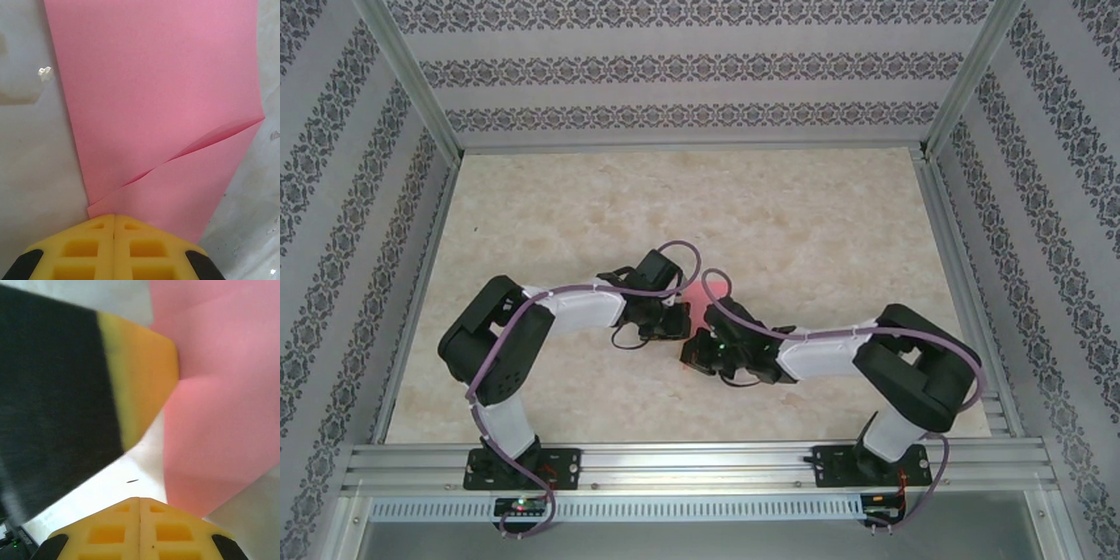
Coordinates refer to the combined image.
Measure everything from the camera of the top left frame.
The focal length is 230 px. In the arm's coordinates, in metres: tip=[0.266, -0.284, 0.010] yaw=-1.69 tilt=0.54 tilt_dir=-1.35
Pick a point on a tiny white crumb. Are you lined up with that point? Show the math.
Tiny white crumb: pixel (45, 72)
Going straight down, the gripper lands at: (113, 225)
Error right in the image ≈ -0.023 m
Error up in the image ≈ 0.060 m
Image right, in the arm's axes = (cos(yaw), sin(yaw)) = (cos(-1.69), sin(-1.69)) = (-0.119, -0.993)
Image up, in the arm's axes = (-sin(yaw), cos(yaw)) = (0.993, -0.119)
Move = error right * image right + error up * image up = -0.023 * (-0.119, -0.993) + 0.060 * (0.993, -0.119) = (0.062, 0.016) m
New position = tip + move = (0.266, -0.284) + (0.062, 0.016) = (0.328, -0.268) m
Length of the move = sqrt(0.062^2 + 0.016^2) = 0.064 m
Lined up (within 0.02 m)? 0.064 >= 0.02, so no
